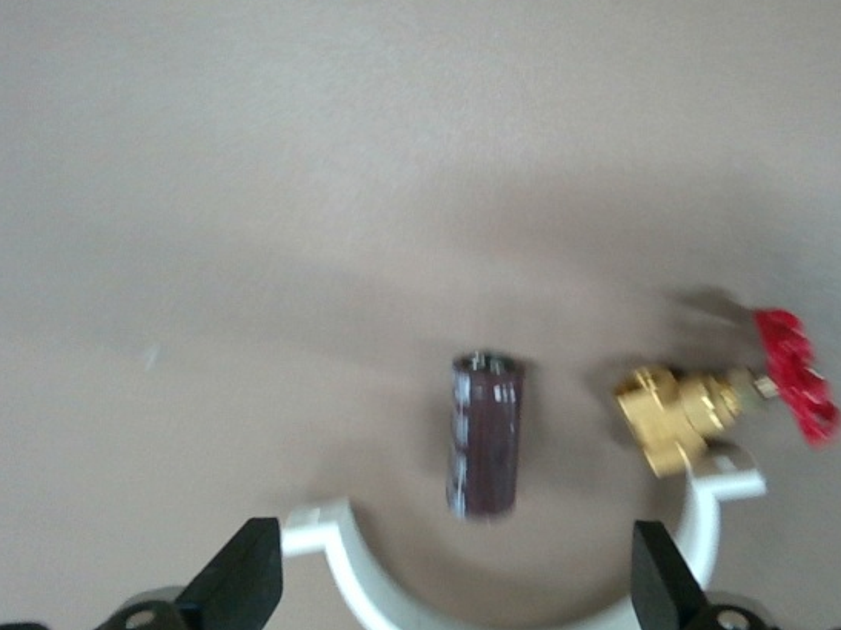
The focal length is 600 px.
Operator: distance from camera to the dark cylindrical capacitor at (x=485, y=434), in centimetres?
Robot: about 23.0cm
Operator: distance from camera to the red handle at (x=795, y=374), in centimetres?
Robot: about 19.9cm
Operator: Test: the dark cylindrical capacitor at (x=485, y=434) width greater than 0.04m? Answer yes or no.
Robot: no
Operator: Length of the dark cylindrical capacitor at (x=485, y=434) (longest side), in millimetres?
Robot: about 67mm
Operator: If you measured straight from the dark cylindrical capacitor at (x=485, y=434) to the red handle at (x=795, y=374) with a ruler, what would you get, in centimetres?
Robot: about 11.2cm
